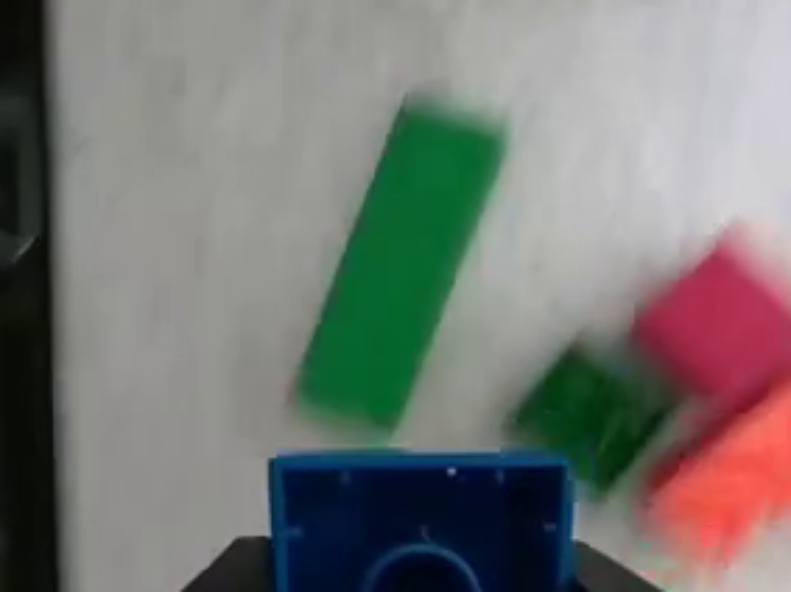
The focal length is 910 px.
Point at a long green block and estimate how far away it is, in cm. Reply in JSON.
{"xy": [443, 149], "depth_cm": 24.1}
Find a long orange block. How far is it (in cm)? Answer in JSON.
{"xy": [789, 442], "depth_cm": 20.2}
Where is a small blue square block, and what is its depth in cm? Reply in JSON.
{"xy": [417, 537], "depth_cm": 9.5}
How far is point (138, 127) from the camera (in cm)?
27.7
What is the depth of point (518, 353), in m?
0.25
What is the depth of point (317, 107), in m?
0.26
